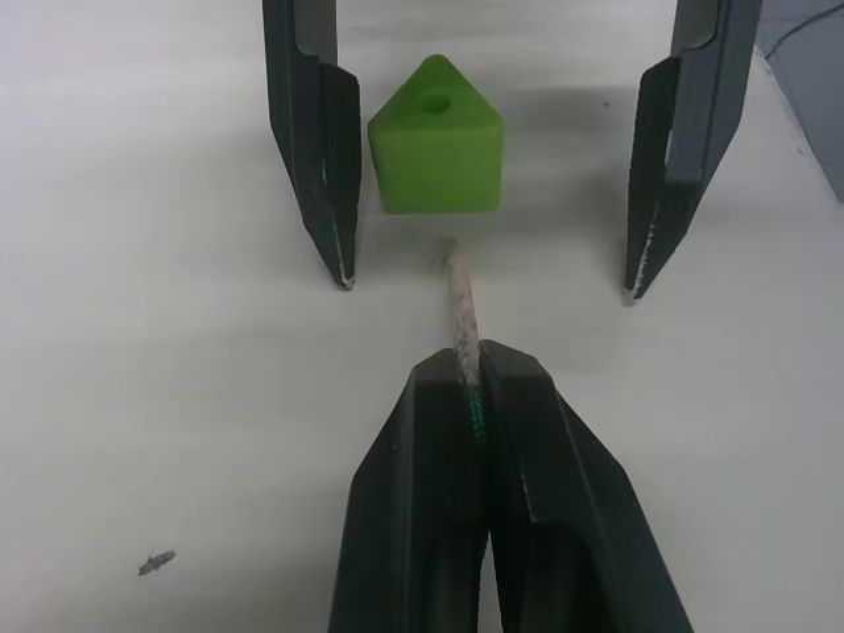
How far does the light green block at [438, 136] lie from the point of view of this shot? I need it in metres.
About 0.119 metres

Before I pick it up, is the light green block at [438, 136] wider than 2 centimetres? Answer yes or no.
Yes

